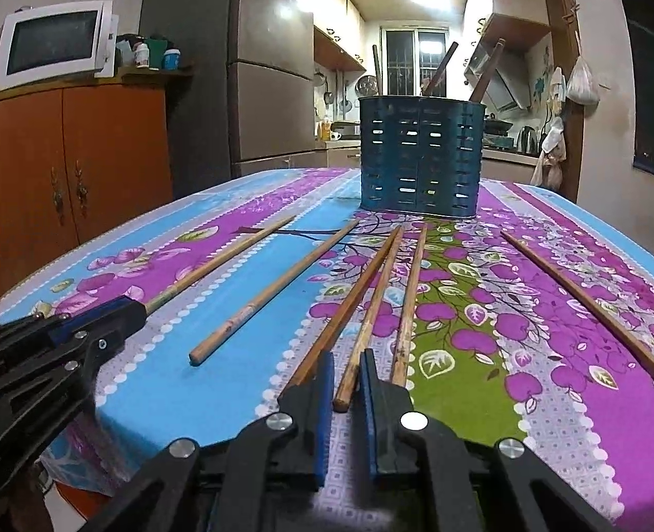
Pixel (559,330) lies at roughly 5.6 in from the camera.
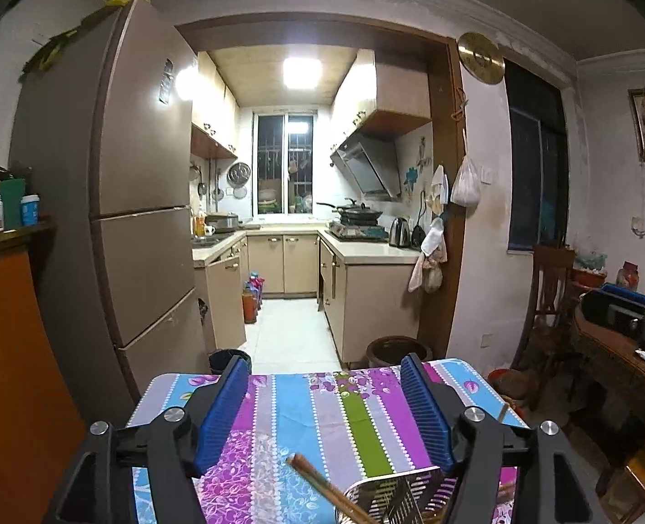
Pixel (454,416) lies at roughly 2.9 in from the camera.
